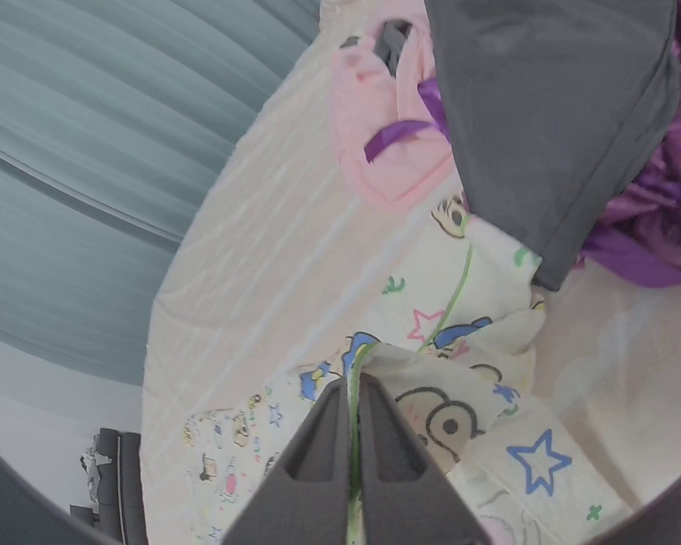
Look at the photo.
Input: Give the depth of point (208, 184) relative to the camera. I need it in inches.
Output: approximately 48.5 inches
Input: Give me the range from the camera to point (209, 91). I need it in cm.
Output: approximately 96.5 centimetres
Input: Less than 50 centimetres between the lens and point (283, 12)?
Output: no
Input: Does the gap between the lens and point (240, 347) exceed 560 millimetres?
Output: no
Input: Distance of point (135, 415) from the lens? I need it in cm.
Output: approximately 173.6 centimetres
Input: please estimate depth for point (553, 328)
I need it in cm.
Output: approximately 11.4 centimetres
